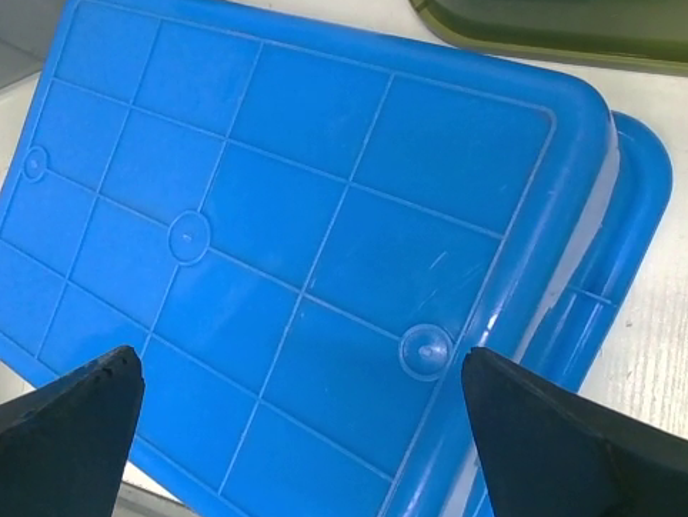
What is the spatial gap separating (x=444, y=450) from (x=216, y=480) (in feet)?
0.368

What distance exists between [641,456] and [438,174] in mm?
171

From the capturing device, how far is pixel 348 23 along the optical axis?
414 millimetres

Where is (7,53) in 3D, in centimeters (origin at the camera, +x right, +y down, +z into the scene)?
(-30.6, -18.6, 49.5)

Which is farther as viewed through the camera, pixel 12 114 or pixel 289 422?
pixel 12 114

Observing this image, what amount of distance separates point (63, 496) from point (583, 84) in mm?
224

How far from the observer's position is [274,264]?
262mm

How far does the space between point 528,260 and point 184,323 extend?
0.167 metres

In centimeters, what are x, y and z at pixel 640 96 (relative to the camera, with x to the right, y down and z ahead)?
(16.8, -9.2, 33.1)

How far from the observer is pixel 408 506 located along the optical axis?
220 mm

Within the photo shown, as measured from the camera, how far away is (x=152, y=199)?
0.299 m

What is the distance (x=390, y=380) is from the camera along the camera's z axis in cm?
23.2

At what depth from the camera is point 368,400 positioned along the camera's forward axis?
23.5 cm

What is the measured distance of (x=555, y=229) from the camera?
0.715 ft

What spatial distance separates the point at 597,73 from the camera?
342 mm

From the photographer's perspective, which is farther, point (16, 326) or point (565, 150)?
point (16, 326)

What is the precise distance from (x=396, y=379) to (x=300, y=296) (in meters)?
0.058

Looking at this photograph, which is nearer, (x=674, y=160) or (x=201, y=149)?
(x=201, y=149)

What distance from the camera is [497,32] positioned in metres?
0.357

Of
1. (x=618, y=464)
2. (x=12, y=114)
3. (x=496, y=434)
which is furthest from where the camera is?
(x=12, y=114)

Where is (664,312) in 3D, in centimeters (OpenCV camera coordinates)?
(17.3, 2.9, 30.9)

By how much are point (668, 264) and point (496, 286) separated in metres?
0.149

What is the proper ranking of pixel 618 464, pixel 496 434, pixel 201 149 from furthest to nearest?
pixel 201 149
pixel 496 434
pixel 618 464
